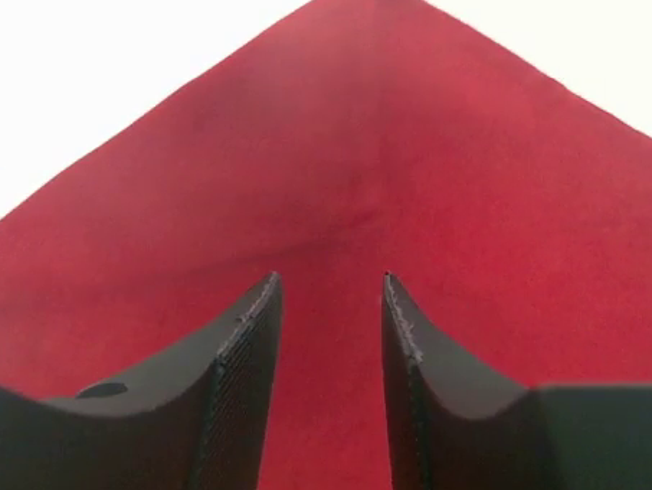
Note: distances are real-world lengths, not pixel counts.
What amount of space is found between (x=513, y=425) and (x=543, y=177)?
0.732 ft

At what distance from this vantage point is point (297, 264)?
0.219 metres

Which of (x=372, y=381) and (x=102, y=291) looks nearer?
(x=102, y=291)

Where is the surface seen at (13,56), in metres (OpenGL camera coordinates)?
(-0.101, 0.061, -0.184)

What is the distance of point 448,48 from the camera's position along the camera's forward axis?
0.221 metres

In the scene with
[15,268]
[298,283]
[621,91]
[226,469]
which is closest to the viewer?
[226,469]

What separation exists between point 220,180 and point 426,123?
8.4 cm

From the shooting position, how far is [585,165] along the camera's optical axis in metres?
0.247

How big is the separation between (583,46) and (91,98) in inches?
7.88

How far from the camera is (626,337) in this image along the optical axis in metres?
0.270

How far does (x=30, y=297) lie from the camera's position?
7.72 inches

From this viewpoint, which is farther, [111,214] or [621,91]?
[621,91]

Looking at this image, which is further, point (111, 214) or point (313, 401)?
point (313, 401)

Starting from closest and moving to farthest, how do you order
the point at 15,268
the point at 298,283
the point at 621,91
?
the point at 15,268 < the point at 298,283 < the point at 621,91

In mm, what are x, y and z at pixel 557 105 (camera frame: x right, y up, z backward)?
(101, 60, -239)

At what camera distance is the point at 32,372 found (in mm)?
200

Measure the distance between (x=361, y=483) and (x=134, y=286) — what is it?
0.126m

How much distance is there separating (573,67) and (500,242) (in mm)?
83

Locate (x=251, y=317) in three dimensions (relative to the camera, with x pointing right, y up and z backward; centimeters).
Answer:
(-1.5, -1.4, -11.2)

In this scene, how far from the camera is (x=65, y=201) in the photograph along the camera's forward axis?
0.195m

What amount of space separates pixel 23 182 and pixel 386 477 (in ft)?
0.600

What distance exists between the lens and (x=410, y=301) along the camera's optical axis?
0.124 meters

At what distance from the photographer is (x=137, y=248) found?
7.97 inches
